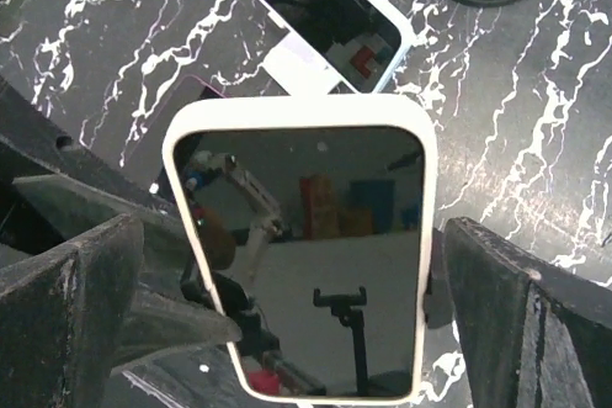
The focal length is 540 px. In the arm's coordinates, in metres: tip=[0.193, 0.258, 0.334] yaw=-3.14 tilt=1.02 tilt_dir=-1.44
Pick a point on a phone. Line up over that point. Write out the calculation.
Phone: pixel (301, 171)
Going straight down, the gripper lands at: (298, 228)
Error right in the picture ≈ 0.003 m
Error up in the picture ≈ 0.015 m
Picture right, in the arm's axes = (cos(yaw), sin(yaw)) = (cos(-3.14), sin(-3.14)) = (-1.000, -0.002)
Picture up, in the arm's axes = (-sin(yaw), cos(yaw)) = (0.002, -1.000)
Move = error right · picture right + error up · picture up = 0.003 · (-1.000, -0.002) + 0.015 · (0.002, -1.000) = (-0.003, -0.015) m
Goal = tip + move = (0.193, 0.258) + (-0.003, -0.015) = (0.190, 0.243) m
Distance to move = √((-0.003)² + (-0.015)²) = 0.015 m
Lined up already (within 0.02 m)? 0.015 < 0.02, so yes
